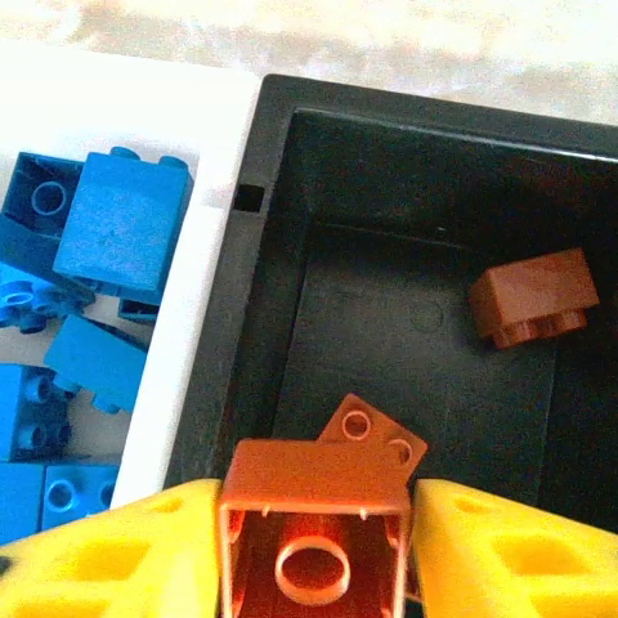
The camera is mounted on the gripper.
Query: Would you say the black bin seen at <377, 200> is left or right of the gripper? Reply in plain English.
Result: Right, that's it.
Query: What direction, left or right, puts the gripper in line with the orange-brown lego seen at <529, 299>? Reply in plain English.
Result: Right, as far as I can tell.
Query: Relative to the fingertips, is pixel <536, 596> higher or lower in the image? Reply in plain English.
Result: Pixel <536, 596> is lower in the image.
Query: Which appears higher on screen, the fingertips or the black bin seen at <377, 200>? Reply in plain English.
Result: The black bin seen at <377, 200> is higher in the frame.
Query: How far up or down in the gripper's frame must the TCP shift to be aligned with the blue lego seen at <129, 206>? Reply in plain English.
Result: The gripper should go 3.6 cm up.
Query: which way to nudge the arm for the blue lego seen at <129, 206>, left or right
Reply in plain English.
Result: Left for the blue lego seen at <129, 206>.
